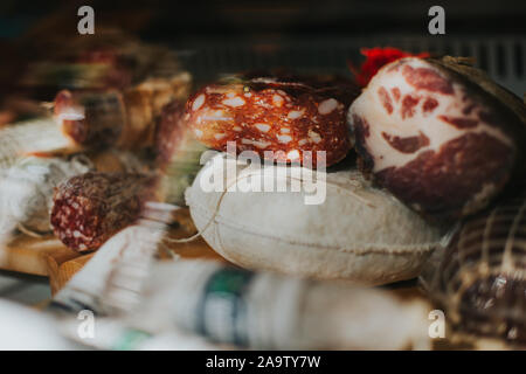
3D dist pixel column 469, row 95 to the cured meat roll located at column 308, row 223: 147mm
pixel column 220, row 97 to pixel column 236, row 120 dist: 22mm
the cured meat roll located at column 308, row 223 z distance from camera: 566mm
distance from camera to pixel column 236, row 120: 599mm
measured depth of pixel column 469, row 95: 529mm
